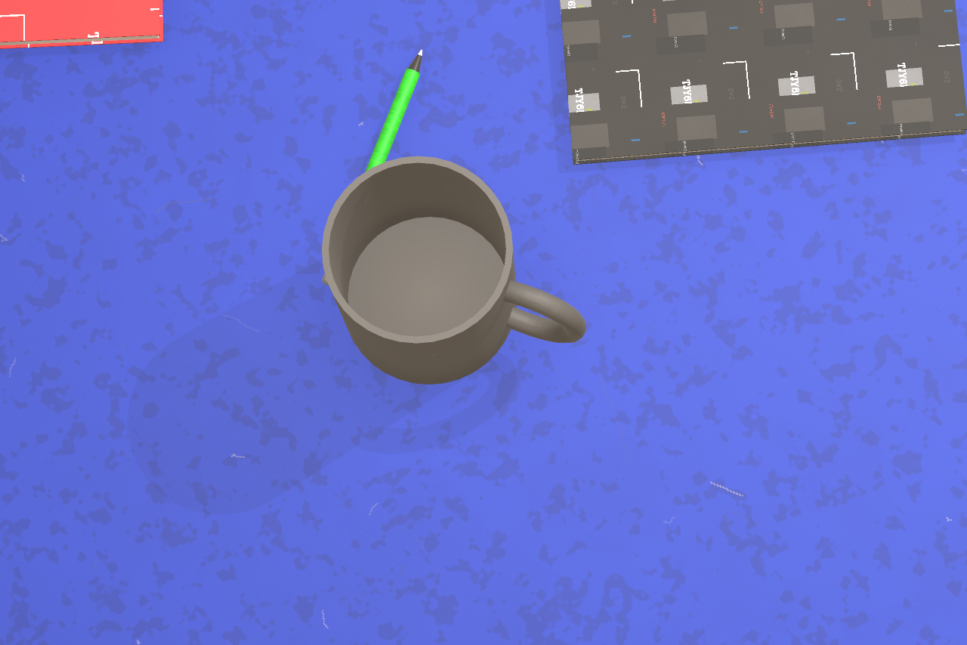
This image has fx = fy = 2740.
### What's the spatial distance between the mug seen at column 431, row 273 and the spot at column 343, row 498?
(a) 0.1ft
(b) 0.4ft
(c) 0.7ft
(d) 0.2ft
(b)

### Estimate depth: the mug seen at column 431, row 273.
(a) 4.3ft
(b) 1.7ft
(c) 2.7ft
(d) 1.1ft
(a)

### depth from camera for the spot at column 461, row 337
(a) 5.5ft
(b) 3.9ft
(b)

